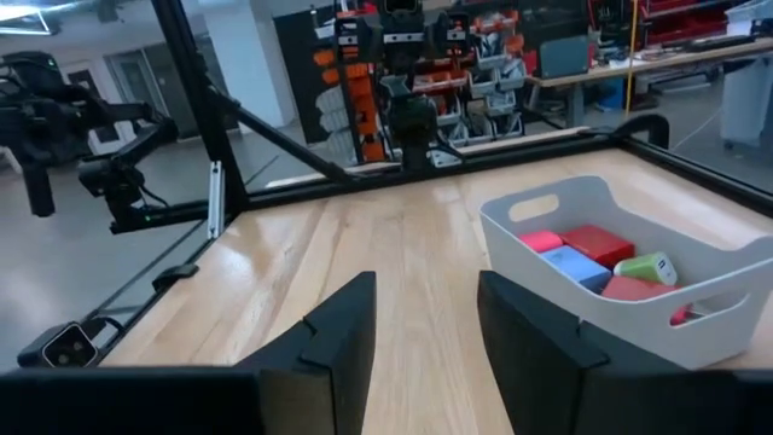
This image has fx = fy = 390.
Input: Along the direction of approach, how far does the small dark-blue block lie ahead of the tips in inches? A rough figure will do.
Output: Ignoring sideways offset, the small dark-blue block is ahead of the fingertips along the gripper's axis by 9 inches.
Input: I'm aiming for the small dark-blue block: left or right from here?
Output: Relative to the gripper, the small dark-blue block is on the right.
